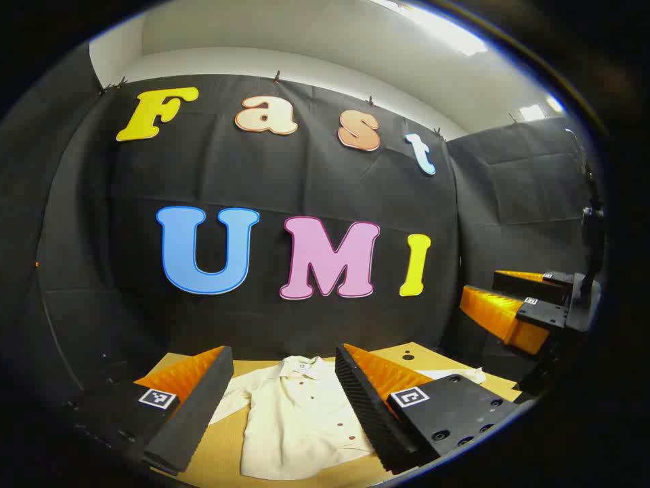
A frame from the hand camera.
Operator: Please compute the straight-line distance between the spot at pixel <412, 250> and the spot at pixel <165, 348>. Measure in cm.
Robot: 108.1 cm.
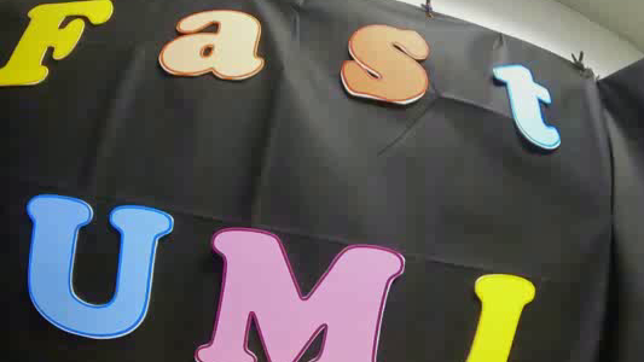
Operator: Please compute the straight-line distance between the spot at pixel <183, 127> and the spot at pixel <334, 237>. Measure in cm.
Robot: 40.7 cm.
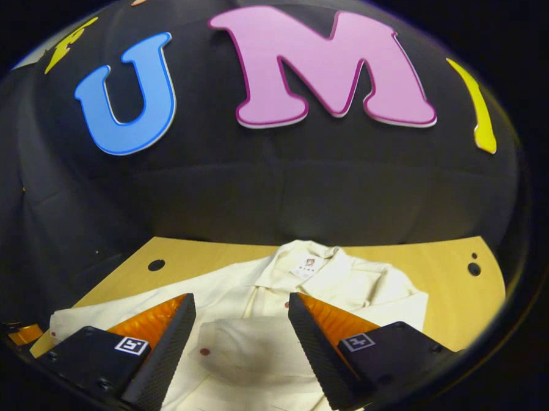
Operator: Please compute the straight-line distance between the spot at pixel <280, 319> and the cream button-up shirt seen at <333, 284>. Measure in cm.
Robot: 13.6 cm.
